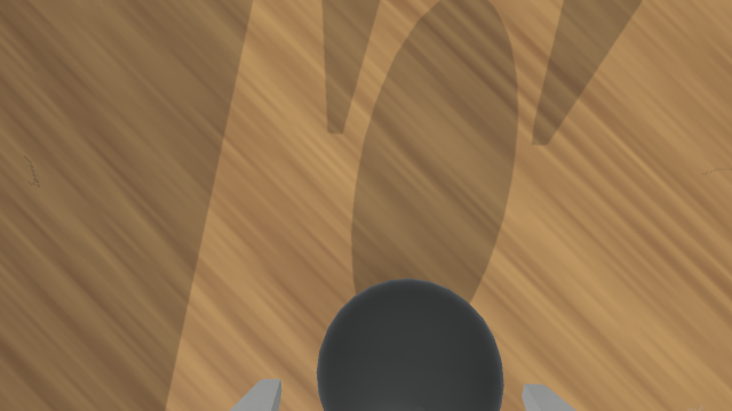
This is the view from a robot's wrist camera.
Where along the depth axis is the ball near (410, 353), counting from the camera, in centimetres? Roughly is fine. 8cm from the camera.
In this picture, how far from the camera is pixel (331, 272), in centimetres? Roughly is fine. The camera is 12cm from pixel (331, 272).
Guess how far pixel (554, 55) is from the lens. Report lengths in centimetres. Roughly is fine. About 12cm from the camera.
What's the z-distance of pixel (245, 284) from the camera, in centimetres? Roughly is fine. Pixel (245, 284) sits about 12cm away.
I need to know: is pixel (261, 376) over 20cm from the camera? no
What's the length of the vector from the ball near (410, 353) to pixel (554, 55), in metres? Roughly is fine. approx 0.09m
